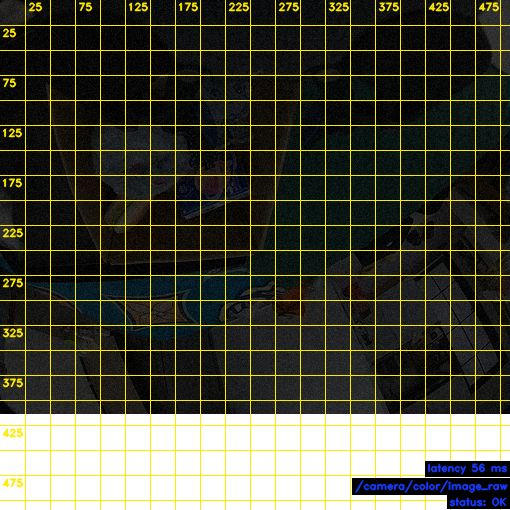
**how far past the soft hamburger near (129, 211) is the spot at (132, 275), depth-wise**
~0.123 meters

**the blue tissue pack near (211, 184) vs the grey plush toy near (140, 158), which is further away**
the blue tissue pack

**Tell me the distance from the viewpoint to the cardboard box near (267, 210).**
~0.188 meters

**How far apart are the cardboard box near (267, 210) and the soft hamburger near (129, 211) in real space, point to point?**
~0.116 meters

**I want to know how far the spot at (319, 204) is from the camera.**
~0.360 meters

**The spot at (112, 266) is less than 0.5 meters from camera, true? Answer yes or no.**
yes

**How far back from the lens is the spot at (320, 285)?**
~1.250 meters

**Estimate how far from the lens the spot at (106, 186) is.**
~0.181 meters

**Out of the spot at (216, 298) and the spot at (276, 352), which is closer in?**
the spot at (216, 298)

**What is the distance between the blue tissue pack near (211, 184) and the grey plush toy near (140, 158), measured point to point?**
~0.077 meters

